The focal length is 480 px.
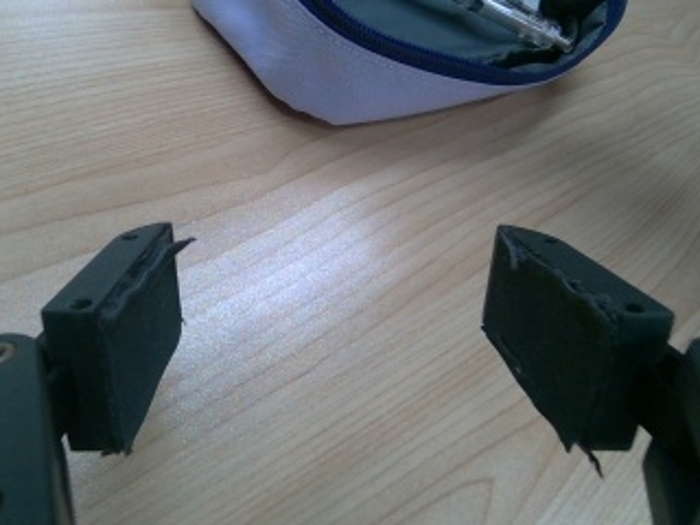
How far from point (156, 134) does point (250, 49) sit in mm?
51

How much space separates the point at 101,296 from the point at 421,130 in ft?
0.55

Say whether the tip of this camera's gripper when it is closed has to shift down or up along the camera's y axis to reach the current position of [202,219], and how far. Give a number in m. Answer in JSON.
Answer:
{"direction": "up", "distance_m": 0.020}

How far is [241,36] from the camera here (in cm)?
17.8

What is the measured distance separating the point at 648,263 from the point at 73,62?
0.25 m

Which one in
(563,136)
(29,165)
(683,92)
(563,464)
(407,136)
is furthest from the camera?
(683,92)

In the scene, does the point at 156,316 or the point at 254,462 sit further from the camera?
the point at 254,462

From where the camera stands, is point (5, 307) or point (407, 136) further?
point (407, 136)

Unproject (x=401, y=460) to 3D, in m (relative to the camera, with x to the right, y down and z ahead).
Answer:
(0.014, 0.055, 0.134)

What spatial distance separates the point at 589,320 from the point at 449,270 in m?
0.10

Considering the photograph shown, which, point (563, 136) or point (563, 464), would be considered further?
point (563, 136)

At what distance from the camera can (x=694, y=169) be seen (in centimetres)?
28.2

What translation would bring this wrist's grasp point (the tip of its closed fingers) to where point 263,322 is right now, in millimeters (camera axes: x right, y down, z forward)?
(-25, 11, 25)

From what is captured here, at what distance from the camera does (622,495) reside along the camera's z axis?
15.6 centimetres

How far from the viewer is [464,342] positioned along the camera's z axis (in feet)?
0.53

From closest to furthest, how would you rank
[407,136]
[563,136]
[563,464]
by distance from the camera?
[563,464]
[407,136]
[563,136]

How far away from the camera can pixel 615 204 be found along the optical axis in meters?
0.24

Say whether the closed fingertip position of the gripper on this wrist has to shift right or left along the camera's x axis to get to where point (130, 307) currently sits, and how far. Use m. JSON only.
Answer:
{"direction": "left", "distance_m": 0.035}

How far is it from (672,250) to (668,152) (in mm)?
78

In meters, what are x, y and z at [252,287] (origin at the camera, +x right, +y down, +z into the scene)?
(-0.030, 0.008, 0.142)

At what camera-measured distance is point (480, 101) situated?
23.8cm

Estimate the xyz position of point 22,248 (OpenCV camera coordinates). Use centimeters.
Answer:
(-9.0, -0.4, 12.1)

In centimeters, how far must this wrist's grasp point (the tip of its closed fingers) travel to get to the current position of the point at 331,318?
3.7

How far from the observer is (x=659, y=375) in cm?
7.5

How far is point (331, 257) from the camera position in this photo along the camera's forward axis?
15.9 cm

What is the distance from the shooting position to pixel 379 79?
0.547ft

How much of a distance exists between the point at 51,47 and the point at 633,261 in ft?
0.82
